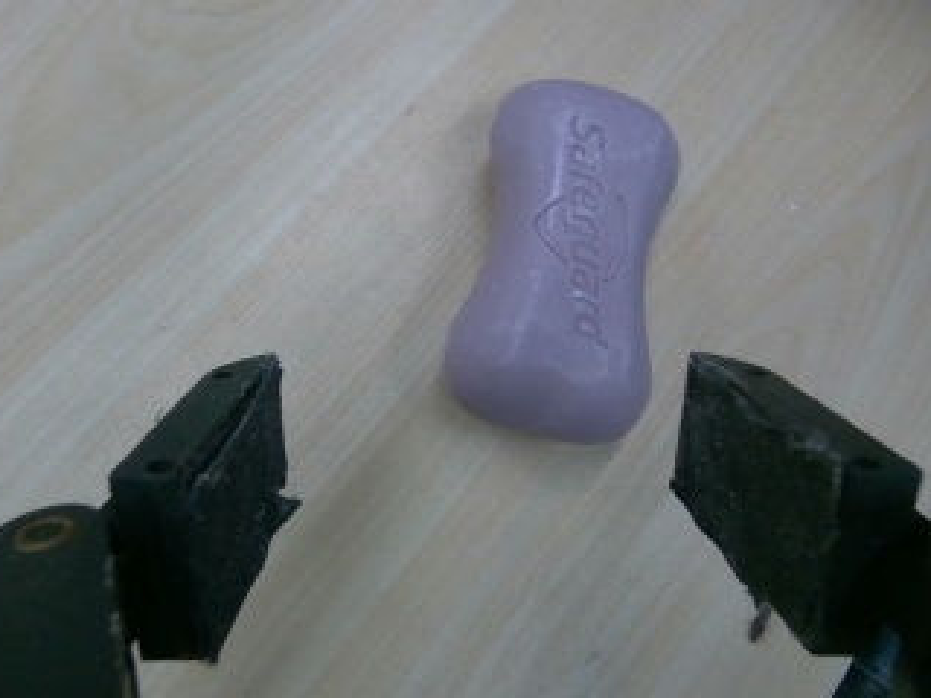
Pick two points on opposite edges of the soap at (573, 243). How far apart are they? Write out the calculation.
Physical size ≈ 8.9 cm
Edges: (533, 432), (607, 91)
Size in pixels = √((607 − 533)² + (432 − 91)²) = 349 px
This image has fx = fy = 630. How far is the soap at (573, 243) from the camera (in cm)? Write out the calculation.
Distance from the camera = focal length × physical size ÷ size in pixels = 630 × 8.9 ÷ 349 = 16.1 cm
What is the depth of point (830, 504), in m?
0.067
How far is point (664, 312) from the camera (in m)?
0.183
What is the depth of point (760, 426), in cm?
7.8
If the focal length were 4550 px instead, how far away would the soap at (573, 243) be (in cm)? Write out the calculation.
Distance from the camera = focal length × physical size ÷ size in pixels = 4550 × 8.9 ÷ 349 = 116.0 cm
